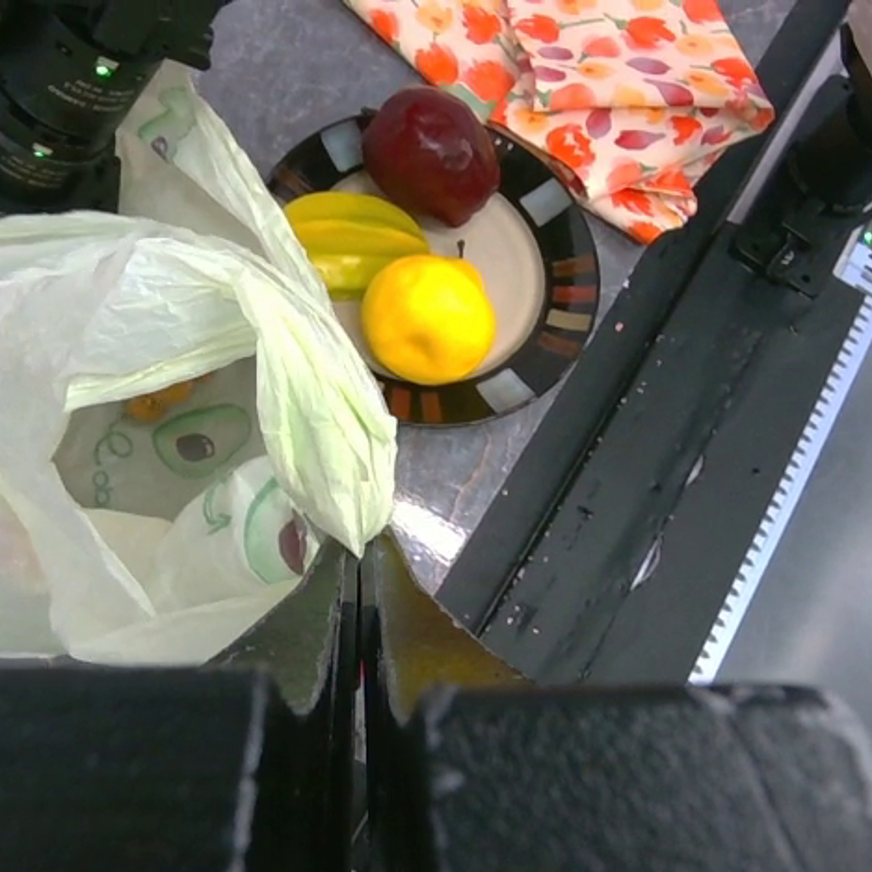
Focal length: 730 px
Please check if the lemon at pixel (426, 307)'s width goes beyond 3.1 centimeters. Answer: Yes.
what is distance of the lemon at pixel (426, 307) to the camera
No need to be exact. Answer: 39 centimeters.
